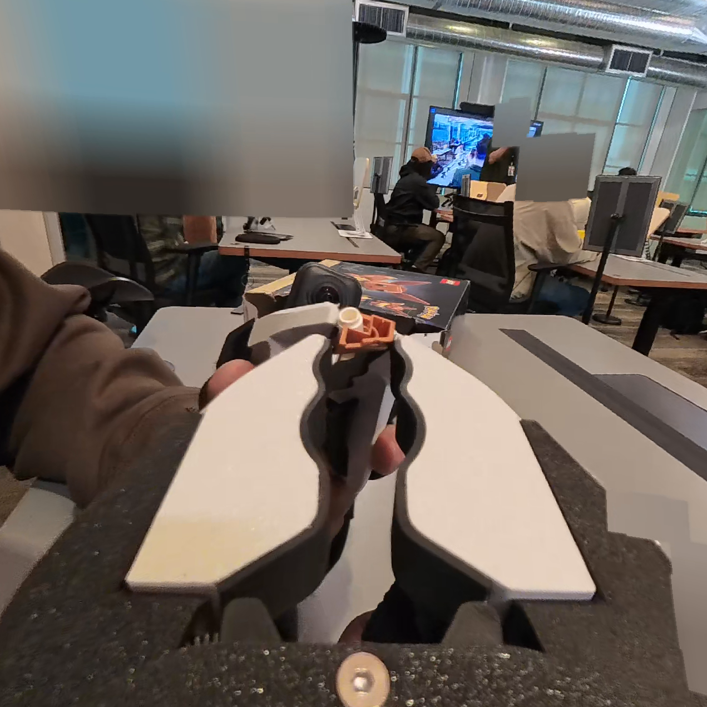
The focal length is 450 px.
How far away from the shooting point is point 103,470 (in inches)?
11.44

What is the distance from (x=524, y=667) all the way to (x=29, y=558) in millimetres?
326

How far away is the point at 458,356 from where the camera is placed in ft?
2.093

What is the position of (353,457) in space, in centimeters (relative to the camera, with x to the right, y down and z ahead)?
(0.0, 4.3, 18.2)

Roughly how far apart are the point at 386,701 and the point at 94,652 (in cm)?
3.6

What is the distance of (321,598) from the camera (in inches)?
10.30

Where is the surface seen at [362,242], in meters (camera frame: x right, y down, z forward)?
(0.048, -0.528, 2.169)

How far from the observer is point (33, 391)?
12.95 inches

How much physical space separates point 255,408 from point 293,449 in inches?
0.64

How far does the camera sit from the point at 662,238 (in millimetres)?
4466

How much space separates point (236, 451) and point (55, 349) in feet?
1.065

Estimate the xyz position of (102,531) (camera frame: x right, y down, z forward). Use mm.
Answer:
(-39, 28, 70)

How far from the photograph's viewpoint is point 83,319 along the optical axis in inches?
14.35

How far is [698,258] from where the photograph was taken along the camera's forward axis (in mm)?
4491

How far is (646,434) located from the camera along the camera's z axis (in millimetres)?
470

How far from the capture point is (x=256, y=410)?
9.6cm

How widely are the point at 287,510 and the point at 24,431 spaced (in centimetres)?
34.1
